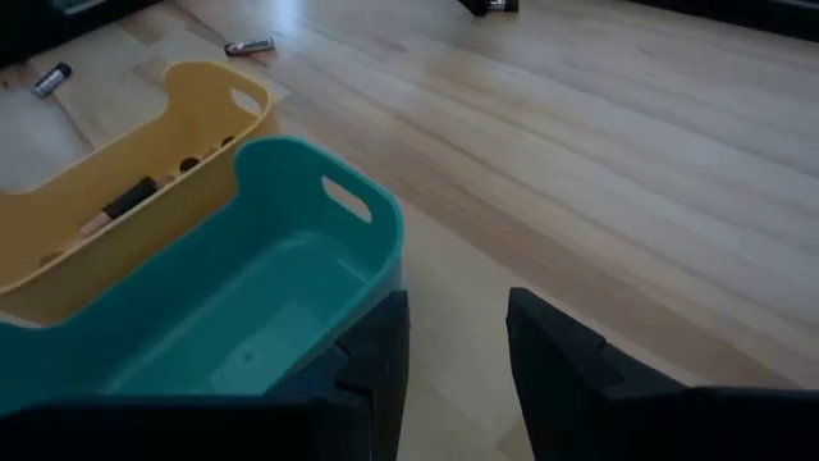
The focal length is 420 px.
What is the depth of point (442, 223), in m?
0.23
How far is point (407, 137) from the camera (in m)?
0.27
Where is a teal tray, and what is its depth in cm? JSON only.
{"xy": [234, 306], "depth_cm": 20.6}
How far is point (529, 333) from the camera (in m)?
0.09
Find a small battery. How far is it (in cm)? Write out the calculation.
Location: (58, 76)
Endpoints: (35, 94), (68, 66)
Apparent size = sqrt((68 - 35)^2 + (94 - 66)^2) = 43 px
Actual size ≈ 4.0 cm
Distance = focal length * actual size / apparent size = 420 * 4.0 / 43 = 39.1 cm
